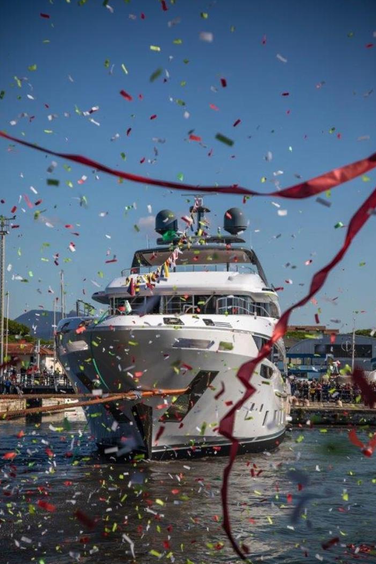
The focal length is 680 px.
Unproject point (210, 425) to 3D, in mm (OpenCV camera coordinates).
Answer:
(583, 3805, 17949)

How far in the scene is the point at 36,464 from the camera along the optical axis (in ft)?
65.8

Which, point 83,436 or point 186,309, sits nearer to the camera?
point 186,309

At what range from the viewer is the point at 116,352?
1735 cm

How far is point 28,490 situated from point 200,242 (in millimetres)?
11959

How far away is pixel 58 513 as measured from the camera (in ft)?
41.6

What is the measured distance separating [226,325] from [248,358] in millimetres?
1077

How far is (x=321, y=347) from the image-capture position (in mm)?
78230

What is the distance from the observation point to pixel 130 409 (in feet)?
57.7

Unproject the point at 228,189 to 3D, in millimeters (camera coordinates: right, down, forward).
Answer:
(214, -482, 3578)

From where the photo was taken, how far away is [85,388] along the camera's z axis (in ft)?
65.5

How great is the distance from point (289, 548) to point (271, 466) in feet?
28.6

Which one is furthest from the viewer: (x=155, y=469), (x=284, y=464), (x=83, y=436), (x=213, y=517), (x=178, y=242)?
(x=83, y=436)

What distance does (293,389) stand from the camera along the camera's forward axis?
48.6m

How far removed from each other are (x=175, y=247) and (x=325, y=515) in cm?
1137

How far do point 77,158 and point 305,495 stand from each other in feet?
43.4

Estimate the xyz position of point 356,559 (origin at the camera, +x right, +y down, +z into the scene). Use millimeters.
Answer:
(2469, 4067, 9940)

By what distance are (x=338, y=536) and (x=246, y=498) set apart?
11.4ft

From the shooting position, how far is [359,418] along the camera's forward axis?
39.6m

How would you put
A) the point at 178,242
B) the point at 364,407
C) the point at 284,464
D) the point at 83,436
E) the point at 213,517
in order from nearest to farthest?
1. the point at 213,517
2. the point at 284,464
3. the point at 178,242
4. the point at 83,436
5. the point at 364,407

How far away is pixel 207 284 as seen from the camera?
64.9ft

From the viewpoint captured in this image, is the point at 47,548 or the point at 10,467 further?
the point at 10,467
